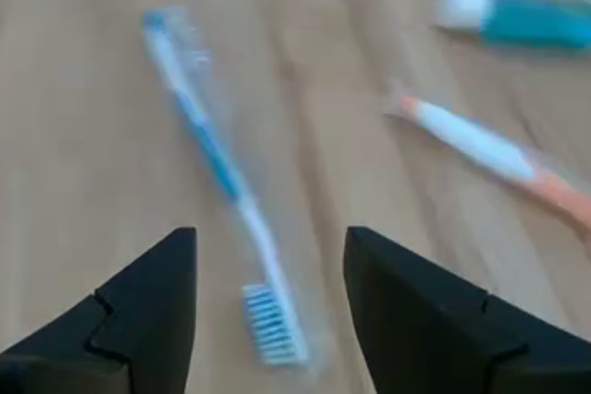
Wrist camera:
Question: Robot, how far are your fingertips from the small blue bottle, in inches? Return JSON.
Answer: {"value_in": 9.8}

